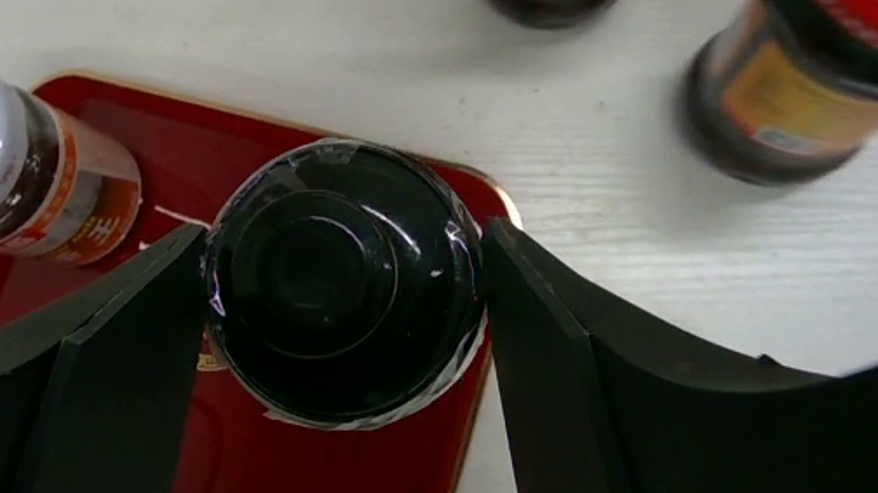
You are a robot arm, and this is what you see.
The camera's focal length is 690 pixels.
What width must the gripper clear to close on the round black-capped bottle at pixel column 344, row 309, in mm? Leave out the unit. 52
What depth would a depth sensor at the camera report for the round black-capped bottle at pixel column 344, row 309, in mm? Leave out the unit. 120
